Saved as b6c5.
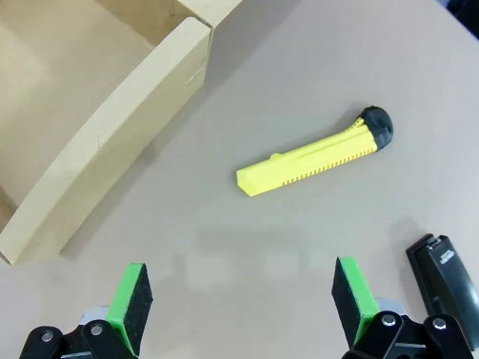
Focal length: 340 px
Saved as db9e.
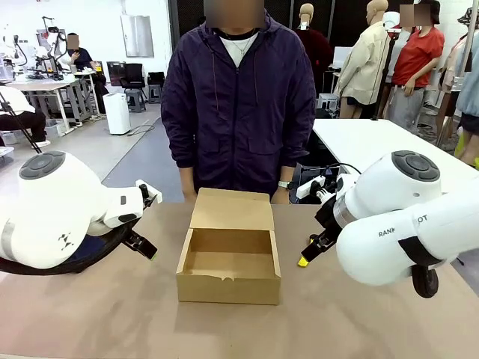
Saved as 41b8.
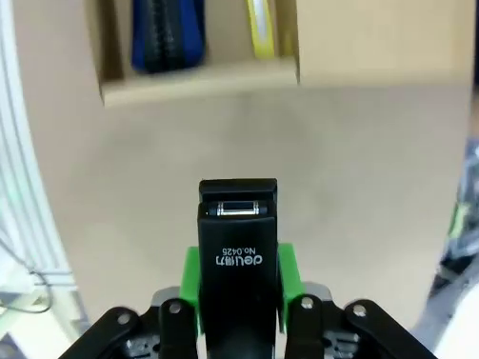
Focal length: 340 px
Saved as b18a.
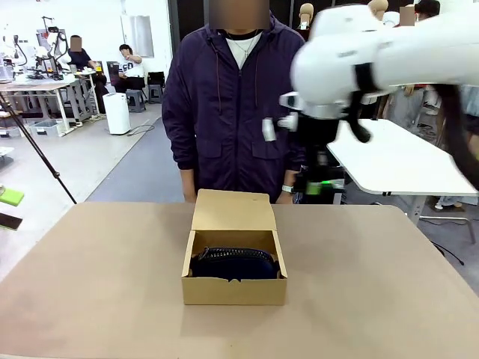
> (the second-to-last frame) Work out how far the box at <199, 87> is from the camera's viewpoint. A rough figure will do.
Approximately 29 centimeters
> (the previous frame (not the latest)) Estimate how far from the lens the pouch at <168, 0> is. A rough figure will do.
Approximately 25 centimeters
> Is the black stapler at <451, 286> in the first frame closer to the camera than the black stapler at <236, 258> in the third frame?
No
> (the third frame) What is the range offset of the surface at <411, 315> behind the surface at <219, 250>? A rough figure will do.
Approximately 45 centimeters
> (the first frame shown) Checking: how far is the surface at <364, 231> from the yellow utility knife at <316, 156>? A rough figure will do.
Approximately 8 centimeters
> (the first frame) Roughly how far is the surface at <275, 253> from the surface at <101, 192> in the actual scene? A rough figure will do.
Approximately 14 centimeters
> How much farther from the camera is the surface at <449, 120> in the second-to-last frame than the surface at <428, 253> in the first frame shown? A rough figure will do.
15 centimeters
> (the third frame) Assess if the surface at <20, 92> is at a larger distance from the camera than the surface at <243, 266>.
Yes
